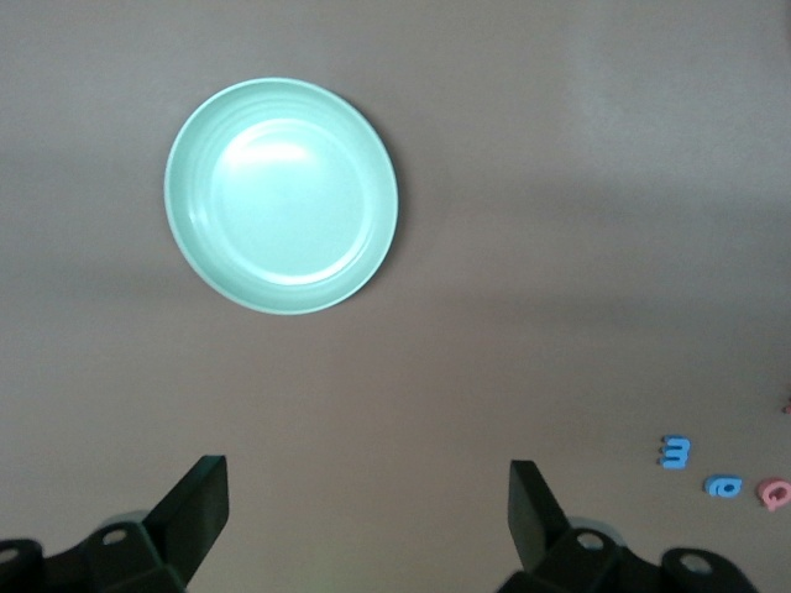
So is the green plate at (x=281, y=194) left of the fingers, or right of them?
left
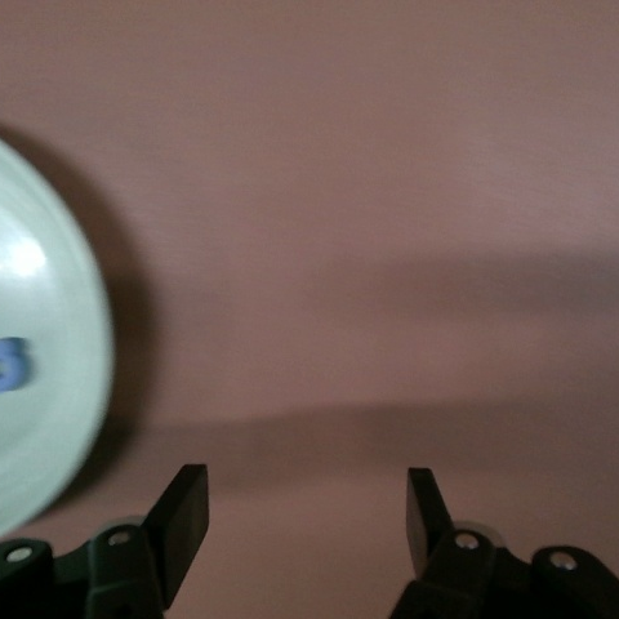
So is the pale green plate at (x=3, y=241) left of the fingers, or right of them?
left
